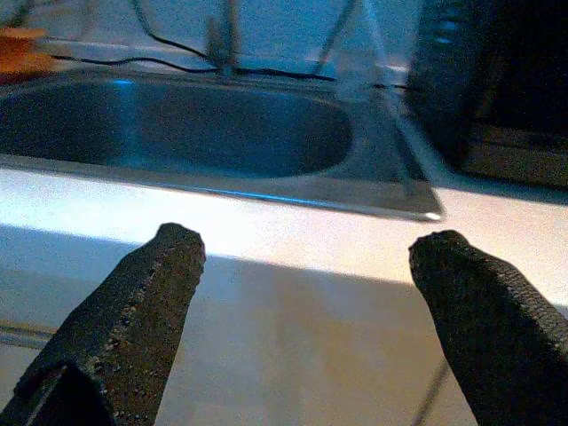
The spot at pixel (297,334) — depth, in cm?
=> 21.5 cm.
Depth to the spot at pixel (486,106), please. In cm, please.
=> 26.5 cm.
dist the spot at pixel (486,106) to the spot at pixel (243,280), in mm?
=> 221 mm.
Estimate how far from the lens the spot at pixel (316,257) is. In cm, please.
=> 19.1 cm.
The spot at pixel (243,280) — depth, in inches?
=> 7.7 in.
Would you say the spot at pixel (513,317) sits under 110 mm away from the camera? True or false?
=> True.
